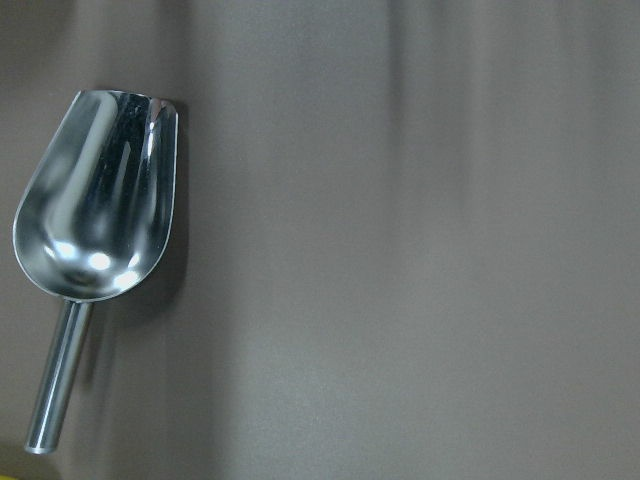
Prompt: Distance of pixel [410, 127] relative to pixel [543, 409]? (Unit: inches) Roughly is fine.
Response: 9 inches

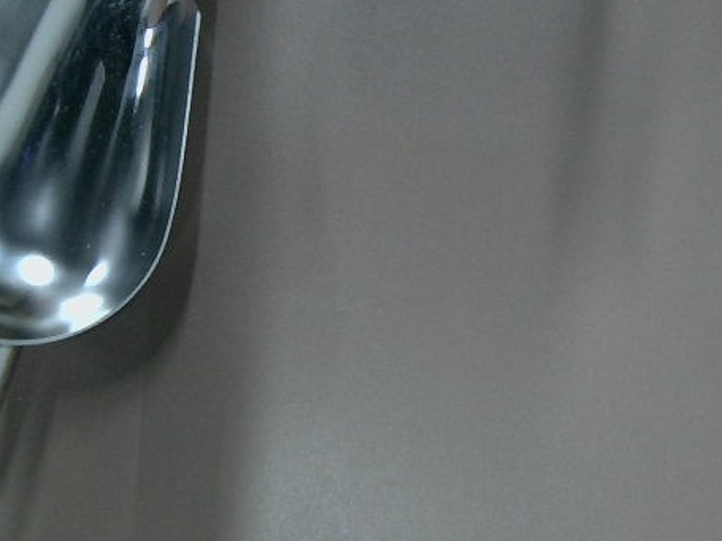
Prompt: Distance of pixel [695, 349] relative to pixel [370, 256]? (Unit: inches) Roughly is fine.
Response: 5 inches

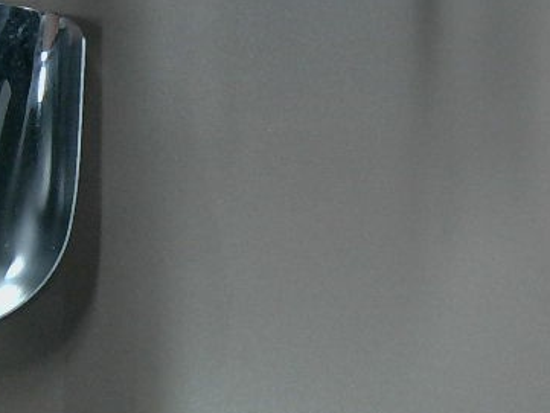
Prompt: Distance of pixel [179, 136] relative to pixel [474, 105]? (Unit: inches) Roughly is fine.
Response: 5 inches

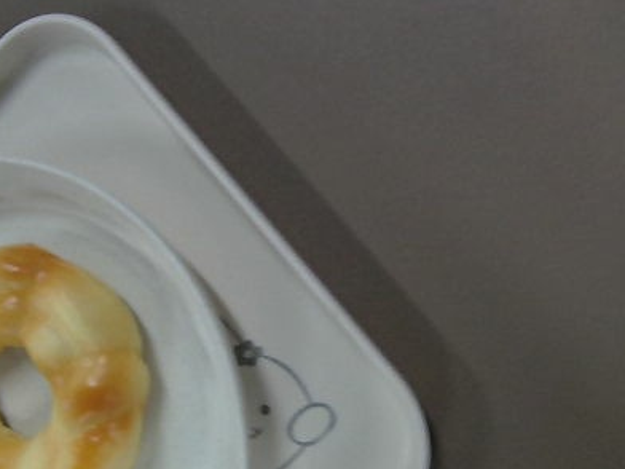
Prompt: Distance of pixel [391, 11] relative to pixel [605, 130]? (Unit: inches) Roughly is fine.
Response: 3 inches

